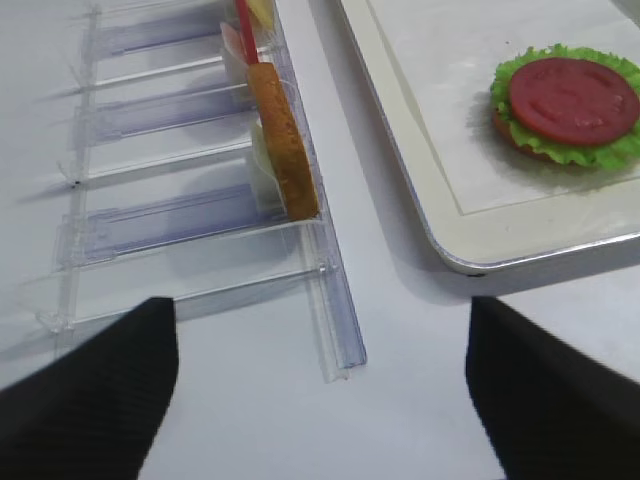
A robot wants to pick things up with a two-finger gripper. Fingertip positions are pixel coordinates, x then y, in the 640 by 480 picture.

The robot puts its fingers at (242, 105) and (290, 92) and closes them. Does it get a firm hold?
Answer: Yes

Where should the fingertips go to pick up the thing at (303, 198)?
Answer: [[250, 164], [323, 148]]

